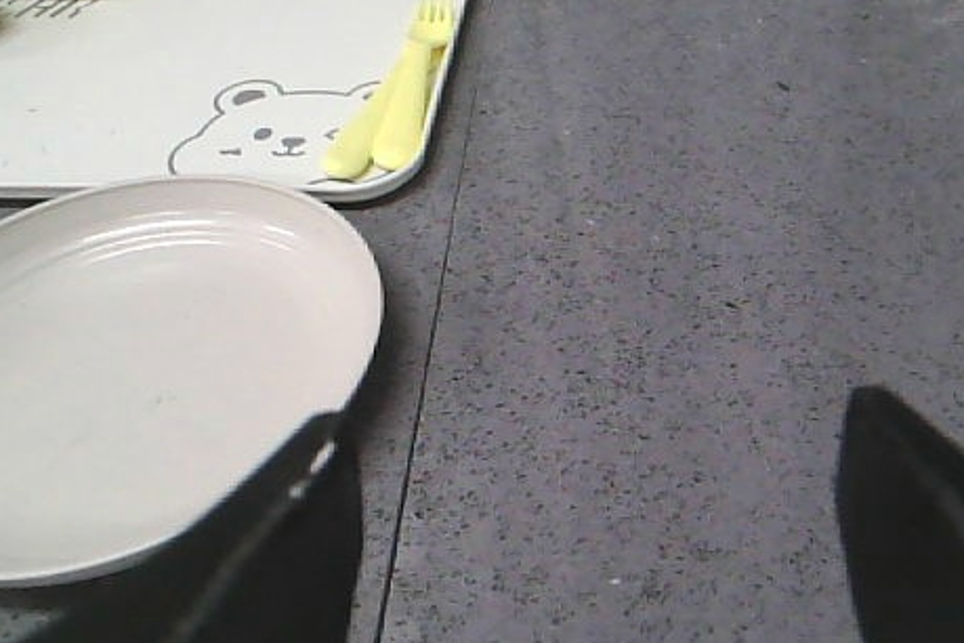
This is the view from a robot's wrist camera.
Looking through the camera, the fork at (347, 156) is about 50.4 centimeters away.
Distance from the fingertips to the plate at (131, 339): 36.0 centimeters.
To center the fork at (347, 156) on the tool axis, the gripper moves 12.4 centimeters left and 8.9 centimeters down.
